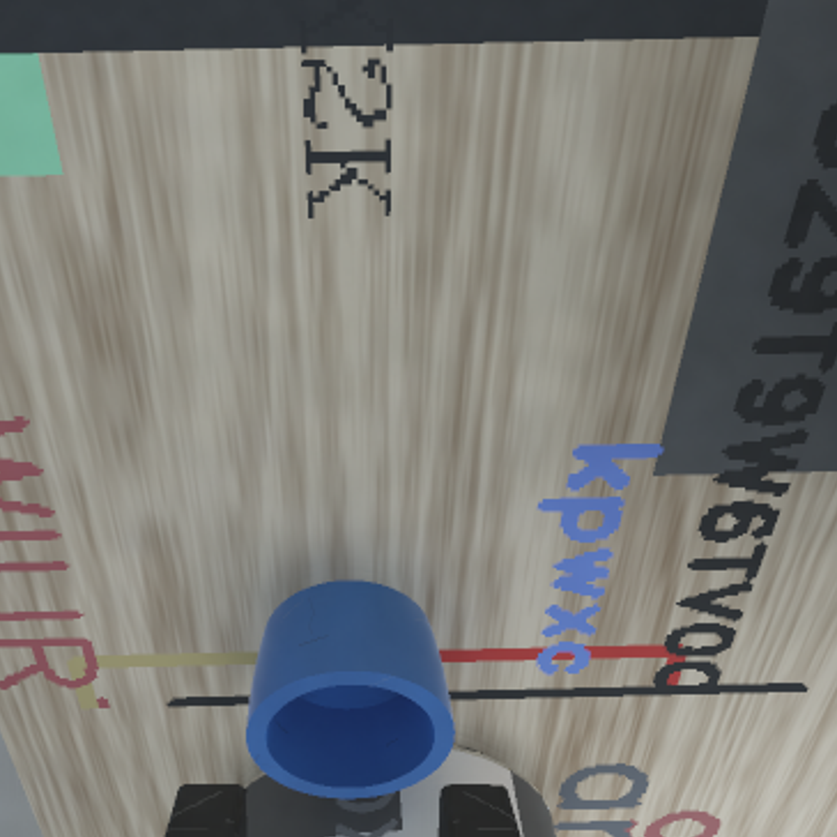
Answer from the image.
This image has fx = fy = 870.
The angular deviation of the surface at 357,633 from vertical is 3°.
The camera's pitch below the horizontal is 55°.
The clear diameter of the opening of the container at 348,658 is 1.1 inches.
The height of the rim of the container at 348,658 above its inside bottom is 0.6 inches.
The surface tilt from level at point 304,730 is 86°.
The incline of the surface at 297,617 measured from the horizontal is 83°.
